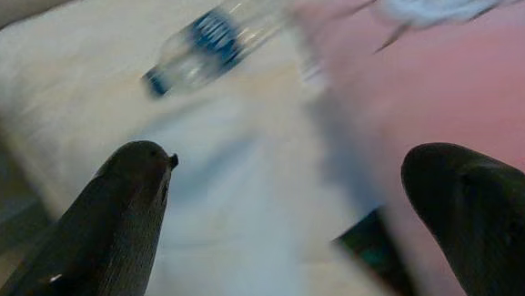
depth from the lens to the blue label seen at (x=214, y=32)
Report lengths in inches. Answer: about 16.2 inches
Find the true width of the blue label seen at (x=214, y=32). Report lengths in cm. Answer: about 4.6 centimetres
